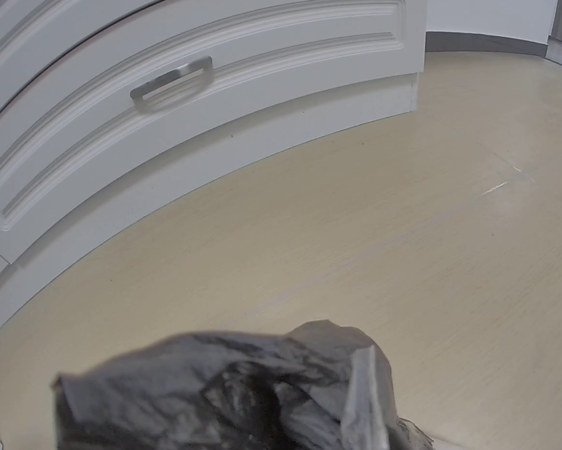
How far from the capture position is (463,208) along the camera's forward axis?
244mm

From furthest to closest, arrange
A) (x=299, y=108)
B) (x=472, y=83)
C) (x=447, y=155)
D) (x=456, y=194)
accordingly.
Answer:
1. (x=472, y=83)
2. (x=299, y=108)
3. (x=447, y=155)
4. (x=456, y=194)

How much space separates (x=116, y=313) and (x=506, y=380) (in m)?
0.413

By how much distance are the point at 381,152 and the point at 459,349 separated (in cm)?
30.0

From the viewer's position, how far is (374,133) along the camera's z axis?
40.9cm

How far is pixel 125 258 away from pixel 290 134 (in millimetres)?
314

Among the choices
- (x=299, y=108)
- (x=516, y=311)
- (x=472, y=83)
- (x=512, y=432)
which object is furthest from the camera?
(x=472, y=83)

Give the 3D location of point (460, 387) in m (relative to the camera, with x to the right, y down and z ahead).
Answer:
(0.127, 0.117, 0.126)

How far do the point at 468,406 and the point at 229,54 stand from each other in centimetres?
44.7

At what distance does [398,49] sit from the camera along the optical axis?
13.86 inches

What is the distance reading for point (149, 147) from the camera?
1.135ft

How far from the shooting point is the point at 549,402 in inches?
3.40

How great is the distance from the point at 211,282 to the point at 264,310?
2.95 inches

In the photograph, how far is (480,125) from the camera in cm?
37.4

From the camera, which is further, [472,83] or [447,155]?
[472,83]

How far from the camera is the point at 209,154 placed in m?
0.389

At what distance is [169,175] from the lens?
0.386 meters

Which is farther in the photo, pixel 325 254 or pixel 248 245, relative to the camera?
pixel 248 245

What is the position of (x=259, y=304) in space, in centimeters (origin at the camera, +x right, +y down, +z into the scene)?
(-2.2, 7.4, 23.3)

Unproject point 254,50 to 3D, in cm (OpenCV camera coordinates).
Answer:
(-4.4, -23.1, 31.2)

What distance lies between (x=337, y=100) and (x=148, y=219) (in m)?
0.357

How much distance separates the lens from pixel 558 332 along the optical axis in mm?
117

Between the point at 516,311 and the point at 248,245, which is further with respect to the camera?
the point at 248,245
